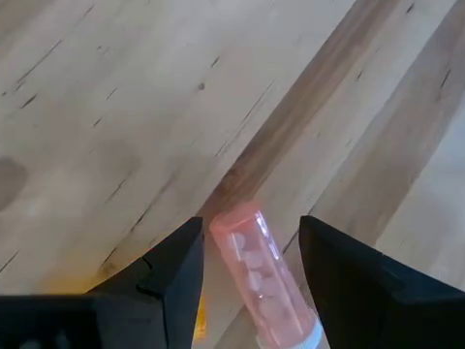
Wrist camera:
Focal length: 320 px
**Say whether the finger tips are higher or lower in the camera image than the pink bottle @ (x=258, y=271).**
Higher.

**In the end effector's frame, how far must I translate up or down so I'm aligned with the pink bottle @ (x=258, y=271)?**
2.8 cm down.

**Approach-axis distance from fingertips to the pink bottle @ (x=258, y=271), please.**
About 1.2 cm.

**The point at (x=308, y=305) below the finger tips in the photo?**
Yes.

